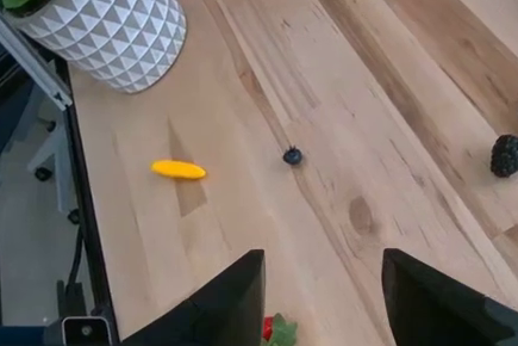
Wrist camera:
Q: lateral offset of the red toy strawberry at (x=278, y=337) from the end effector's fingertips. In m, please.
0.020 m left
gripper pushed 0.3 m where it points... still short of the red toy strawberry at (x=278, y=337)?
no
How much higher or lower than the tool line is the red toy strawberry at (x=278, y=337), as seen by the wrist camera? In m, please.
0.127 m down
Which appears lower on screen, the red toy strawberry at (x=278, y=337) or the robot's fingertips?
the red toy strawberry at (x=278, y=337)
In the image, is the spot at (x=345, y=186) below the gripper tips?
no
